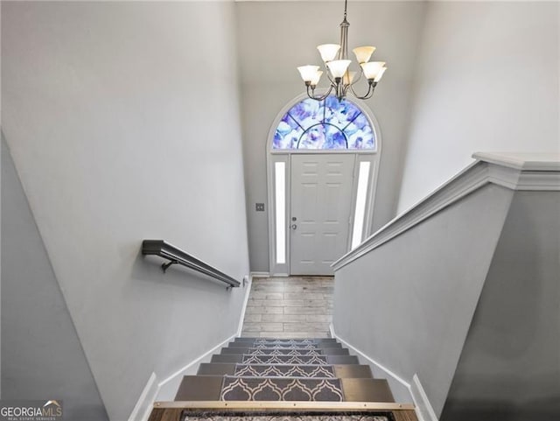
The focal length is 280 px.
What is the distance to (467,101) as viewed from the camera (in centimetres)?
242

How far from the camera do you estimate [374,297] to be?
187 cm

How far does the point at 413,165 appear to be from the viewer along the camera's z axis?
11.6 ft

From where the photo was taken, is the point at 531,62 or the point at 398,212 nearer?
the point at 531,62

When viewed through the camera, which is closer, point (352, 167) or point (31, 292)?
point (31, 292)

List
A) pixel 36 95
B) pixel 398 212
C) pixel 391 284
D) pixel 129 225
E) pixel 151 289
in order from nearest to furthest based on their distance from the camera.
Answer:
1. pixel 36 95
2. pixel 129 225
3. pixel 151 289
4. pixel 391 284
5. pixel 398 212

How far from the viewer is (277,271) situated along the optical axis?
475 centimetres

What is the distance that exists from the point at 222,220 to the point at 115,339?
5.78 feet

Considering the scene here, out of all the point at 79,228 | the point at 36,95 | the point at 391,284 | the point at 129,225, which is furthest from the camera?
the point at 391,284

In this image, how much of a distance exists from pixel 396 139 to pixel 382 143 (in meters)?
0.19

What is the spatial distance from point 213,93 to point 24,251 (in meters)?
1.96

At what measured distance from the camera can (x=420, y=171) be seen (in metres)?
3.35

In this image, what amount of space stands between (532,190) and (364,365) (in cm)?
160

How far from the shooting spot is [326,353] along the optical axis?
7.89 ft

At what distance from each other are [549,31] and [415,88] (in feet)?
6.38

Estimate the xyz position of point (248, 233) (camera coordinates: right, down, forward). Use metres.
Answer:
(-0.50, 0.37, 4.48)

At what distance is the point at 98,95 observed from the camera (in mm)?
839

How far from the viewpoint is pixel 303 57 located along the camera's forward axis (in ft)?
11.4

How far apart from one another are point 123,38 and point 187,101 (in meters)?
0.72

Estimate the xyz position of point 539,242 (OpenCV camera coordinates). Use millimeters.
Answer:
(699, 87, 746)

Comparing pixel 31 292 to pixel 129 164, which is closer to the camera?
pixel 31 292

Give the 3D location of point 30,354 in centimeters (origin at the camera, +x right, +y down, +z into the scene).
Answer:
(-64, 37, 71)

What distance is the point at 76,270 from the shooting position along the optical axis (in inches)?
29.2
